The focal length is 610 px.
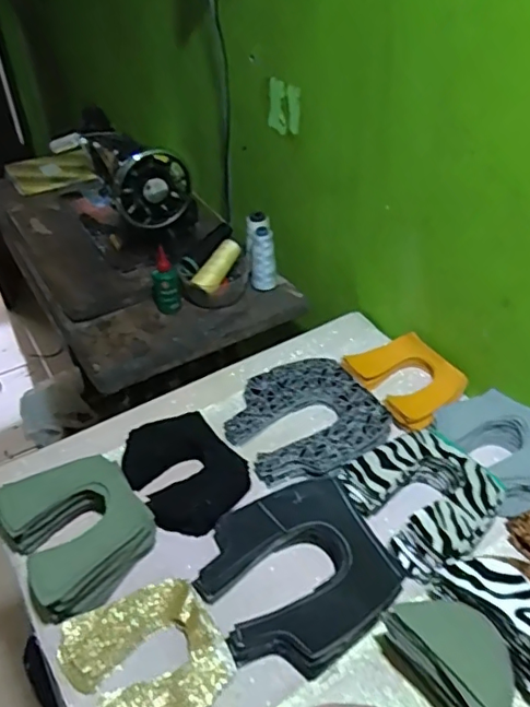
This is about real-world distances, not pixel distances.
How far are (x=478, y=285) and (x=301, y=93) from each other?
409 mm

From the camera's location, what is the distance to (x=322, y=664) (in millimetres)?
588

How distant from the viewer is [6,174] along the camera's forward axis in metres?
1.39

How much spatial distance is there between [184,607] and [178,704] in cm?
8.6

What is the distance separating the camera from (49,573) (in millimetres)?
620

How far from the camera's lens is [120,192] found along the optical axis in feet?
3.38

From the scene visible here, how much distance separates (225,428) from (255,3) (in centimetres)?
67.1

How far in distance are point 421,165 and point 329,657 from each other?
57.4cm

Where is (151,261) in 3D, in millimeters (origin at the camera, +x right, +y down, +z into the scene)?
(-209, -169, 1122)

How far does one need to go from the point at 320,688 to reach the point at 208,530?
0.21 m

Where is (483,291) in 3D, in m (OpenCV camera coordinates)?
(0.276, -0.079, 0.763)

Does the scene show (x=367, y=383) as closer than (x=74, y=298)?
Yes

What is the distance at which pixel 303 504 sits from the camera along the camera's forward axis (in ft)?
2.28

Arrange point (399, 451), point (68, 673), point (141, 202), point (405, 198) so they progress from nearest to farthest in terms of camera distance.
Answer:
point (68, 673) → point (399, 451) → point (405, 198) → point (141, 202)

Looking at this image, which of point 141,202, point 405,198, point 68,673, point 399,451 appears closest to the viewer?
point 68,673

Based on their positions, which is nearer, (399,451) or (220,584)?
(220,584)

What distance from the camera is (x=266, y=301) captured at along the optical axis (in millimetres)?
1058

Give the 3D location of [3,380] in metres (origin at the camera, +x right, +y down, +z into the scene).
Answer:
(-0.873, 0.090, 2.058)

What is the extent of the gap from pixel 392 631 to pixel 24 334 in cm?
189.7

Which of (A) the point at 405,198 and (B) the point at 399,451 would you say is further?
(A) the point at 405,198

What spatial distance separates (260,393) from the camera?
2.799ft

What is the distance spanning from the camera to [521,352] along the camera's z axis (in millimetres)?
744

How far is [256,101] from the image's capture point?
1066mm
